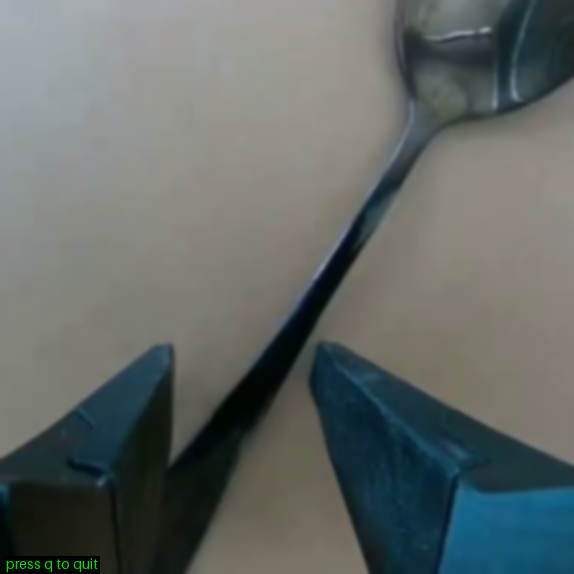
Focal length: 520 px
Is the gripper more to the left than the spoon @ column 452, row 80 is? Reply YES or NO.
YES
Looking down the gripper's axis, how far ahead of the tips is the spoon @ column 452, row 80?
2.8cm
